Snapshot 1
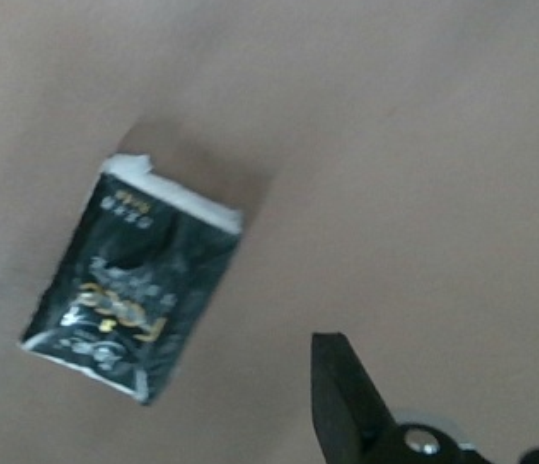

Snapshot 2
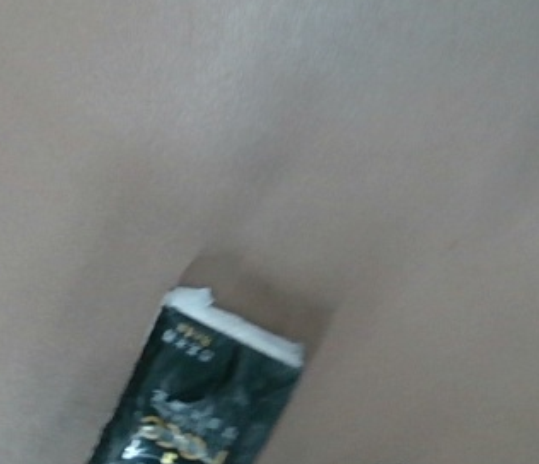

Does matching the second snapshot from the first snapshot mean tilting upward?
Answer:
yes
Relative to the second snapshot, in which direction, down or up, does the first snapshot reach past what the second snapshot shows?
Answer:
down
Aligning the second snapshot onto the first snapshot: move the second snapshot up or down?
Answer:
up
